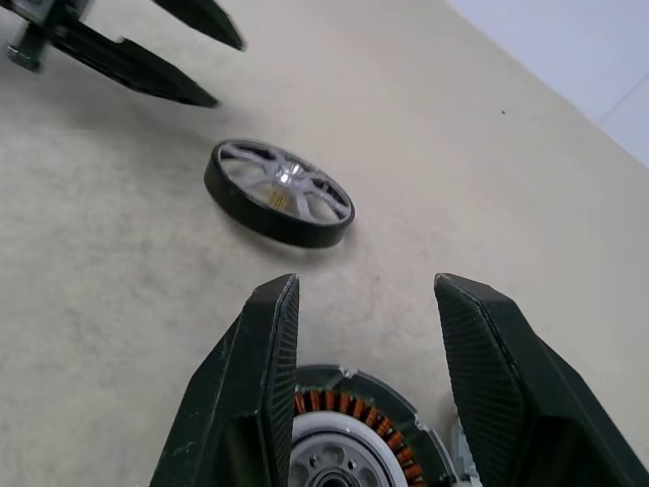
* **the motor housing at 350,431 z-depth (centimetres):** 14
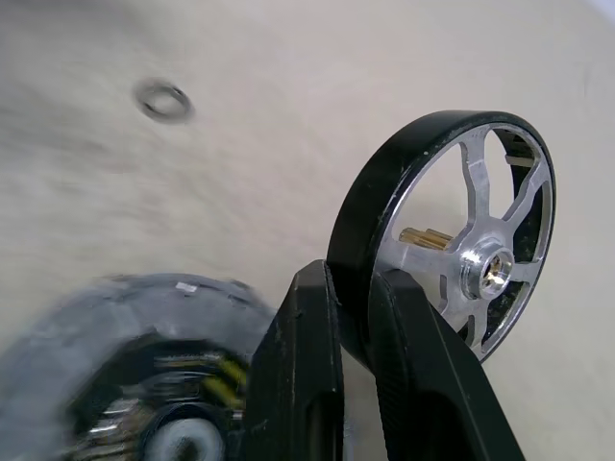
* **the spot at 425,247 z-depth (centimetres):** 10
